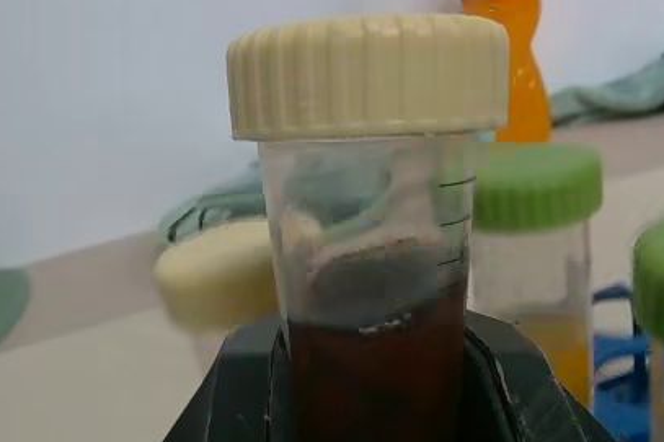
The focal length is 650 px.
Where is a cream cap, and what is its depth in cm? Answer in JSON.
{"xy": [384, 75], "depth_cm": 6.3}
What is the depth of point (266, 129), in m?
0.070
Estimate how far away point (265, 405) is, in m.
0.069
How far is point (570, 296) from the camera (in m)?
0.146
